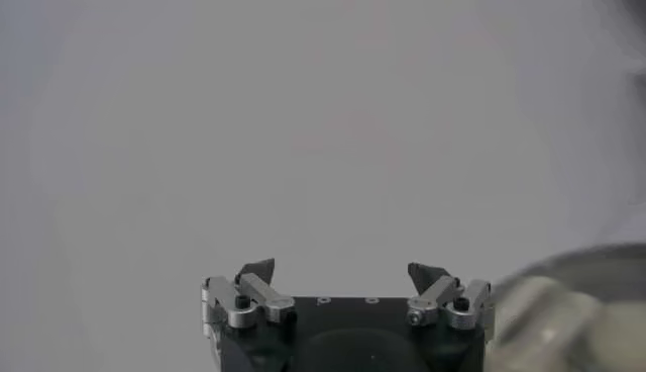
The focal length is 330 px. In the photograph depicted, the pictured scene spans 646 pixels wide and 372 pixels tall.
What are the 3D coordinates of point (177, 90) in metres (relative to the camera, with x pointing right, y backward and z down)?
(-0.254, -0.570, -0.167)

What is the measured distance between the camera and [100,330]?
515 millimetres

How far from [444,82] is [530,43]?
19.8 cm

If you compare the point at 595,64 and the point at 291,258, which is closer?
the point at 291,258

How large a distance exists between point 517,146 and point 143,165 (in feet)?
2.215

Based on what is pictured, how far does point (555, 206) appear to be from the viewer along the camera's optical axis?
64.2cm

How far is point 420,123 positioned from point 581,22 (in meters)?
0.410

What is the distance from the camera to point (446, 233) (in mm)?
598

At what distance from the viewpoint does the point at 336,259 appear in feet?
1.872

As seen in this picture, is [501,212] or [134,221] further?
[501,212]

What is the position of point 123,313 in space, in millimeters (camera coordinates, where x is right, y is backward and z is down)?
(-319, -522, 200)

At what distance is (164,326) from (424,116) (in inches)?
22.47

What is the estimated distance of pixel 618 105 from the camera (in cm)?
67.5

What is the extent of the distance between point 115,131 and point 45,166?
0.116 metres

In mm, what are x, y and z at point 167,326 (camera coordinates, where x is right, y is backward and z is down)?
(-253, -528, 221)

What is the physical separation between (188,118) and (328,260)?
34.2cm

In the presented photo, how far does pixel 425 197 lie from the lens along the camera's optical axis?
0.594 m

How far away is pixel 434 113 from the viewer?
2.019 ft

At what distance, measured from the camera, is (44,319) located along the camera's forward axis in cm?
50.7

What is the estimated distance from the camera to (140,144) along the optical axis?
0.552 metres

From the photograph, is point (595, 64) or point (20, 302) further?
point (595, 64)
